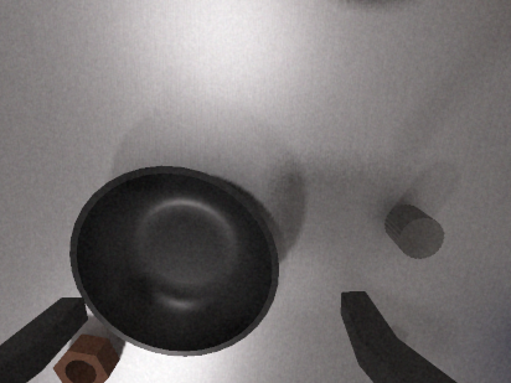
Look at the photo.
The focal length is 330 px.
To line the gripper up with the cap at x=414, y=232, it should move 8cm to the right and 2cm up.
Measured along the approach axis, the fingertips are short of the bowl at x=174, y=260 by 4cm.
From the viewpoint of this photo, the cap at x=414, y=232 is 14cm away.
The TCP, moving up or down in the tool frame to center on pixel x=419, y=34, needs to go 10cm up.
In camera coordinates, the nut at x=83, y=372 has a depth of 18cm.
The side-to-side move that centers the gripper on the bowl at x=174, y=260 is 3cm to the left.
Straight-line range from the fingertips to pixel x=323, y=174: 8cm.
